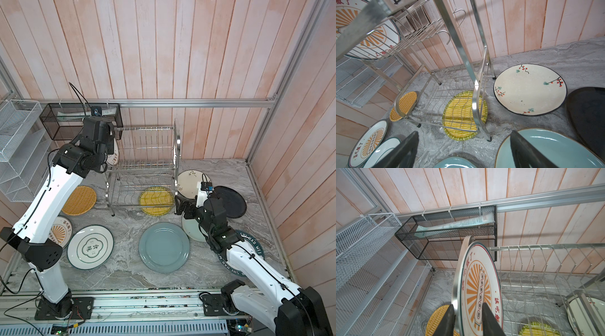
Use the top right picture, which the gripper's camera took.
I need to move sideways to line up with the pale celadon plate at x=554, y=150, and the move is 20.3 centimetres to the right.
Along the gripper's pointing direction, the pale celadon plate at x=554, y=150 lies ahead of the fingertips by 6.0 centimetres.
